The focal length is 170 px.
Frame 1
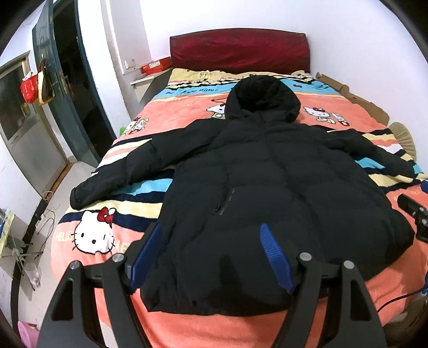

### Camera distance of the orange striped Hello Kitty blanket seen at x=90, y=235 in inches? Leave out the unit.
11.7

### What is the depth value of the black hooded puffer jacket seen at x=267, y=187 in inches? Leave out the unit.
11.3

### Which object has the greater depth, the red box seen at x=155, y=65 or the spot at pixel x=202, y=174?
red box seen at x=155, y=65

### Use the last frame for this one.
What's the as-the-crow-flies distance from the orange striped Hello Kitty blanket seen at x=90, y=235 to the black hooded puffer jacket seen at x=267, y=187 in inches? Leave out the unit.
16.1

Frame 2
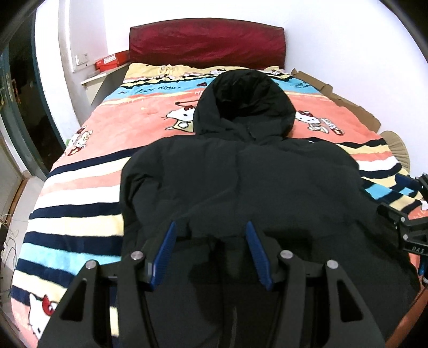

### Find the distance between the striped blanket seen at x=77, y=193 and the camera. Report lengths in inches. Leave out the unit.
11.6

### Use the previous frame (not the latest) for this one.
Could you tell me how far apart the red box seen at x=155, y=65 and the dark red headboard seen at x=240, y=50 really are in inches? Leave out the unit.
33.3

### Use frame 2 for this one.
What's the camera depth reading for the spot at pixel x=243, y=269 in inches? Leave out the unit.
6.6

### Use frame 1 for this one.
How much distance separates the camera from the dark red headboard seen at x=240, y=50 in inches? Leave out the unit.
47.5

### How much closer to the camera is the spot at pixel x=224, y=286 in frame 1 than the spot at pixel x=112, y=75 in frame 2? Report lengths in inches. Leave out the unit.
29.9

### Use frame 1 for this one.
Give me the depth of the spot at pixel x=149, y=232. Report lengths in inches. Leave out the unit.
3.6

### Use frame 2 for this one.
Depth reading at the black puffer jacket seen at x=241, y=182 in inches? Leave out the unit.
8.4

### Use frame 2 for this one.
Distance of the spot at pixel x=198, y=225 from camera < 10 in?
yes

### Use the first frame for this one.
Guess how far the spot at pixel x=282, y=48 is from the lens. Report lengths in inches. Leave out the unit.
44.1

